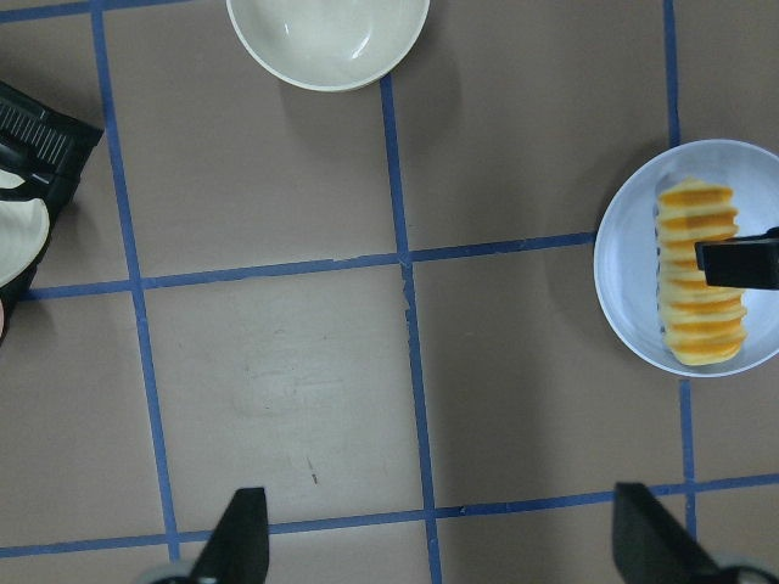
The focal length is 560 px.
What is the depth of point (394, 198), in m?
0.494
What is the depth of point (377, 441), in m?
0.517
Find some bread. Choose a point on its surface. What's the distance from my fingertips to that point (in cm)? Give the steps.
Where the fingertips would meet: pixel (436, 496), depth: about 16.0 cm
Bread: pixel (704, 333), depth: about 46.3 cm
Ahead = object depth - fingertip depth = 46.3 - 16.0 = 30.3 cm
Right of the fingertips: about 24.3 cm
Down from the fingertips: about -2.5 cm
Distance = sqrt(ahead^2 + right^2 + down^2) = sqrt(30.3^2 + 24.3^2 + (-2.5)^2) = 38.9 cm
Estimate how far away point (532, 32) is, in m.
0.479
